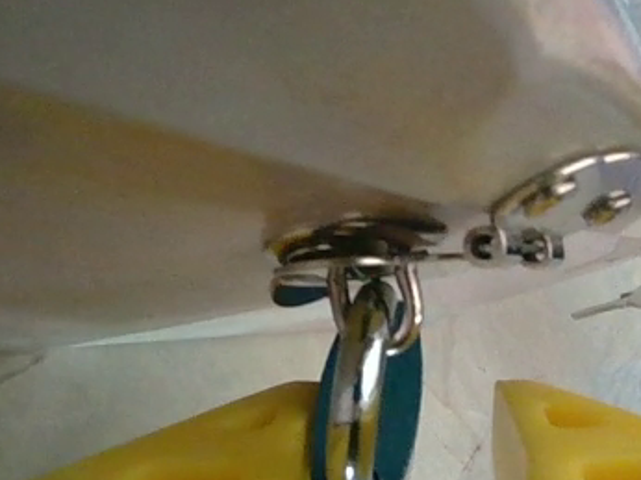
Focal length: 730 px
**Question:** Suppose the photo is turned upside down. Does the padlock at [356, 401] end up nearer the bottom than the hasp at [378, 243]?
A. yes B. no
**Answer:** B. no

**Question:** If this photo were turned upside down, which would then appear higher in it: the padlock at [356, 401] or the hasp at [378, 243]?
A. the padlock B. the hasp
**Answer:** A. the padlock

